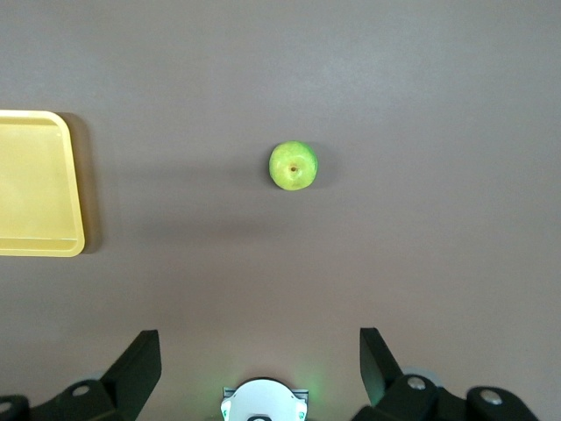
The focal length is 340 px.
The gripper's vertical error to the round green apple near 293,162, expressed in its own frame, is 4 inches up.
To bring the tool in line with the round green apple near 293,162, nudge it right.
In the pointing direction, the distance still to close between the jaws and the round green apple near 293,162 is 15 inches.
